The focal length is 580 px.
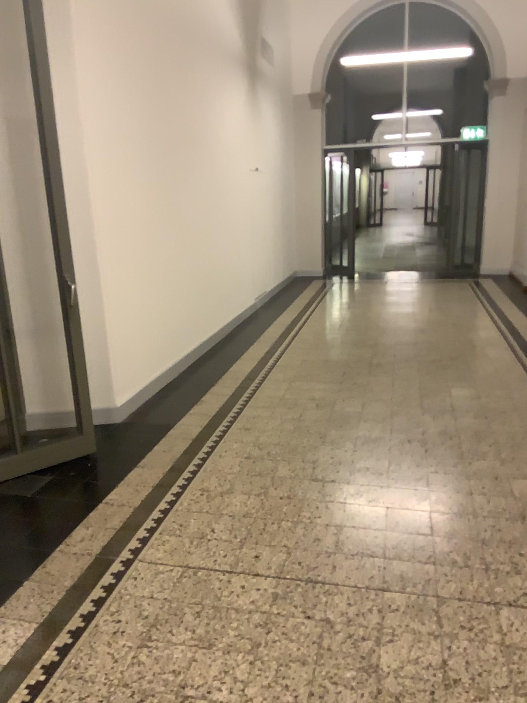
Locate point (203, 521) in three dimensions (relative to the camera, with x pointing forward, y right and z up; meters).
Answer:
(2.70, -0.28, -0.83)

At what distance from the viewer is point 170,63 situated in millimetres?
4684

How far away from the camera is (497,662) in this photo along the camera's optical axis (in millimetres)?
1852

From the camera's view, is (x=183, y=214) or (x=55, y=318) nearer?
(x=55, y=318)

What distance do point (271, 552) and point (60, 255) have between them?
1888mm

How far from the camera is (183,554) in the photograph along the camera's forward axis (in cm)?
245

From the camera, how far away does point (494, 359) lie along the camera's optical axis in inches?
193

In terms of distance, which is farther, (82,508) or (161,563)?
(82,508)

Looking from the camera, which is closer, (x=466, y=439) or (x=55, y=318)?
(x=466, y=439)

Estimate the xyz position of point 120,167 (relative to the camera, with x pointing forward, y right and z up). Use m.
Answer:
(3.88, -0.95, 1.18)

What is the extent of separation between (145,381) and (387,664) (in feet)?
9.66

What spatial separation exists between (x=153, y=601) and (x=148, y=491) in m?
0.86

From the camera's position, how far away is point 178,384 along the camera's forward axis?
4652 mm

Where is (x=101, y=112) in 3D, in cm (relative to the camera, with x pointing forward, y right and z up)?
(362, -101, 145)

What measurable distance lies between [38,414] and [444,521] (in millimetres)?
2617

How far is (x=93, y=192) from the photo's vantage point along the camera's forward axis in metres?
3.54

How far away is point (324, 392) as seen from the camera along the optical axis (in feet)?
14.2

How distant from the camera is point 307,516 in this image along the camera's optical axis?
2.71 metres

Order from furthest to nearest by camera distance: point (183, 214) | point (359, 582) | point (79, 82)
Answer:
point (183, 214) > point (79, 82) > point (359, 582)

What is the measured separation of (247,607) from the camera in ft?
6.97

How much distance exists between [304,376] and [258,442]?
4.12ft

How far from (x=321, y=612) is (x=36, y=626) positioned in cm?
102

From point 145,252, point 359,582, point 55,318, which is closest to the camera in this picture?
point 359,582
